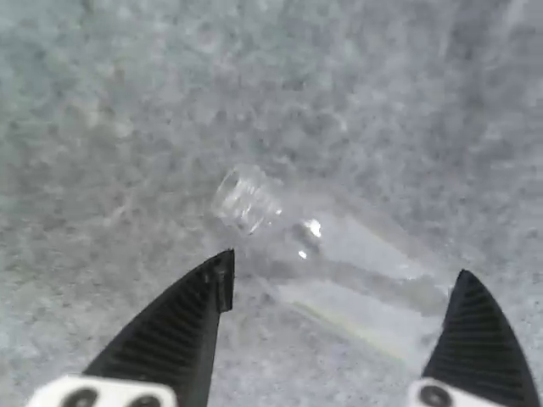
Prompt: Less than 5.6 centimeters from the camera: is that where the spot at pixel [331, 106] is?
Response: No

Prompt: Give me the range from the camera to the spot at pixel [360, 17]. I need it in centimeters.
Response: 11.5 centimeters

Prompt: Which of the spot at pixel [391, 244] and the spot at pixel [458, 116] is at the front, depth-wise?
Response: The spot at pixel [458, 116]

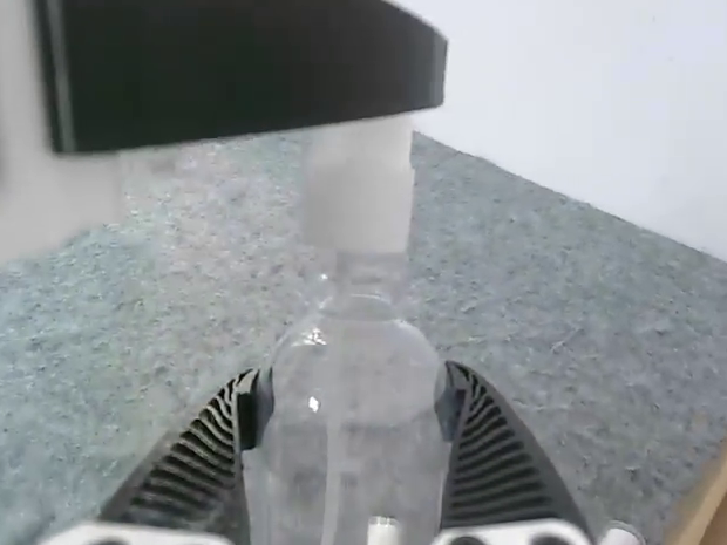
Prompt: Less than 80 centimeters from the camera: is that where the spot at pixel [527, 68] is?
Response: Yes

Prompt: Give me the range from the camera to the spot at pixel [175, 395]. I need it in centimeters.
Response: 29.4 centimeters

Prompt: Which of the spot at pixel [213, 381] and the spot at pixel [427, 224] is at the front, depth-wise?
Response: The spot at pixel [213, 381]

